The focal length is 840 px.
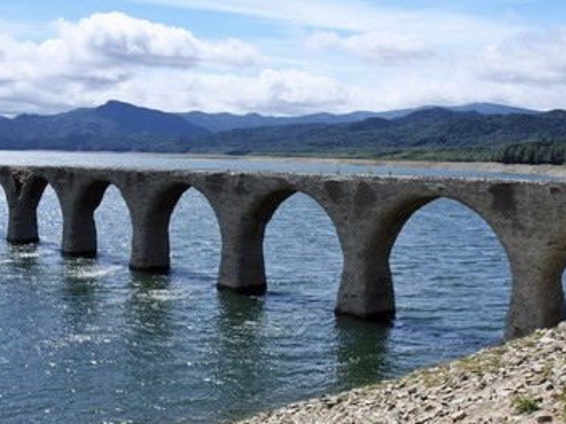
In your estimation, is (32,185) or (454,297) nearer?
(454,297)

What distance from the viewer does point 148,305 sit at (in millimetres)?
34118

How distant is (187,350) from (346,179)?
9.09 m

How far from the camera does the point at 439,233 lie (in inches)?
2420

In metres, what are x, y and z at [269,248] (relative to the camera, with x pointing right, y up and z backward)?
(-0.85, -2.27, -52.98)

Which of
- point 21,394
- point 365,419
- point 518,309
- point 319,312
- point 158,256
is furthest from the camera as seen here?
point 158,256

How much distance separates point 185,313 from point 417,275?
13.6m

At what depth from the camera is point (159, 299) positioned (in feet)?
116

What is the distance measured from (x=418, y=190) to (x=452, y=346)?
5392mm

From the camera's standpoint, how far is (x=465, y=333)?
2931cm

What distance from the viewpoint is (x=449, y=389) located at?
15.5m

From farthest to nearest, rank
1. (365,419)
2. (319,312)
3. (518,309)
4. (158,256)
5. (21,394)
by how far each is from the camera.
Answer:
(158,256), (319,312), (518,309), (21,394), (365,419)

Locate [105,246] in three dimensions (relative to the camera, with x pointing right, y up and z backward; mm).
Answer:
(-11519, -2233, -54767)

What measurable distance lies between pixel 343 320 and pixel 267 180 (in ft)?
23.5

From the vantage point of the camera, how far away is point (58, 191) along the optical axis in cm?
4932

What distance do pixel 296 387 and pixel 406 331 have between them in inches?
307

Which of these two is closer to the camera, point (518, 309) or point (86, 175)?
point (518, 309)

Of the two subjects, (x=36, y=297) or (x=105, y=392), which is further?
(x=36, y=297)

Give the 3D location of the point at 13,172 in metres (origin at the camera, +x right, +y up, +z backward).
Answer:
(-17.36, 2.55, -54.37)

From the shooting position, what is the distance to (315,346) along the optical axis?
90.9 ft

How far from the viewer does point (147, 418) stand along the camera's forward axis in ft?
67.0

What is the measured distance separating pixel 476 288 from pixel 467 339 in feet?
33.4

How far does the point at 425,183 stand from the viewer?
1133 inches
